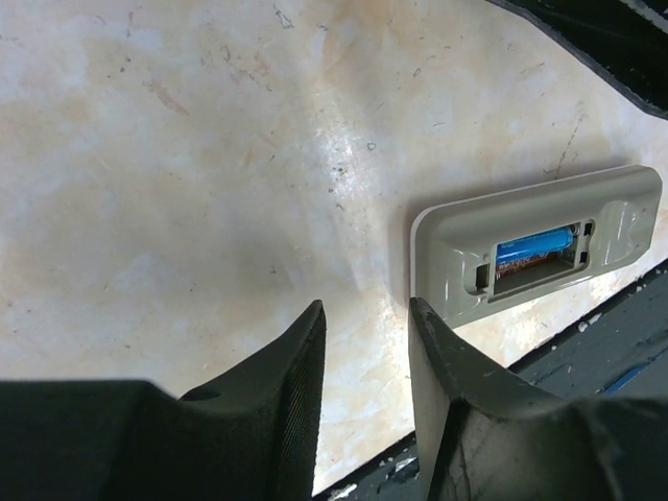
[request] What's the distance to point <483, 46> from the camera position? Answer in a sentence.
[reply] It's about 155mm away.
[request] Which has the larger distance to the camera, point <476, 84> or point <571, 135>? Answer in a sentence.
[reply] Point <571, 135> is the farther one.
[request] Judging from the image, how far is point <410, 260> from point <281, 34>? Tell me briefly.
[reply] Around 88mm, point to point.
[request] point <410, 260> or point <281, 34> nearer to camera
Tell me briefly.
[reply] point <281, 34>
[request] Quick one: depth of point <437, 67>? Answer in a sentence.
[reply] It's 151mm away.
